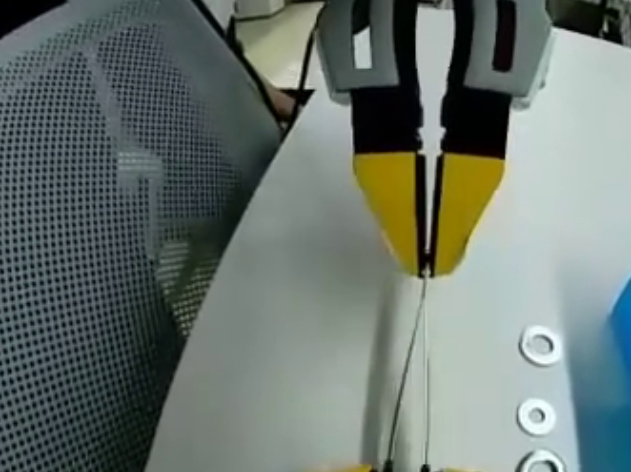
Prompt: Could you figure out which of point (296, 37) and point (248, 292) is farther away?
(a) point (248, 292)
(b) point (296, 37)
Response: (b)

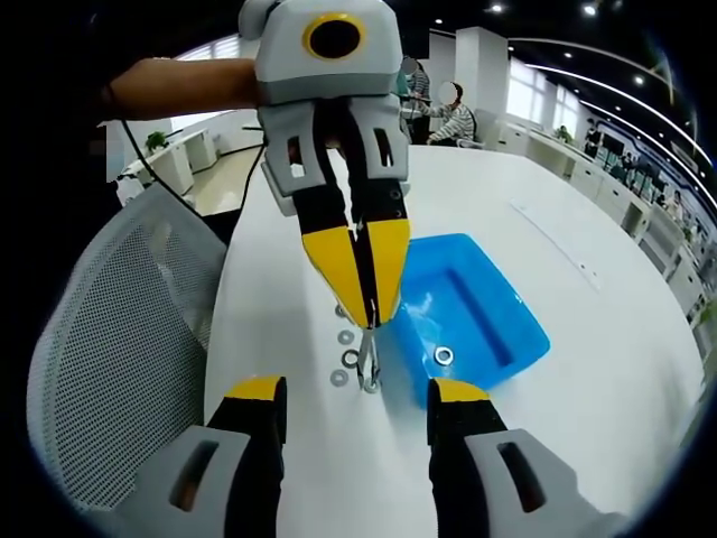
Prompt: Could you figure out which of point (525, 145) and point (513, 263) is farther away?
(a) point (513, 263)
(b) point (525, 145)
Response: (b)

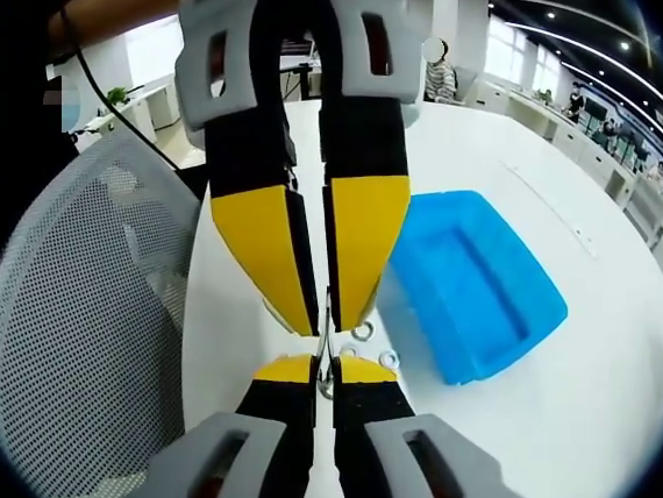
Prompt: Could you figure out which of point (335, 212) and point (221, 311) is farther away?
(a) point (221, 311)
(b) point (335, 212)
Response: (a)

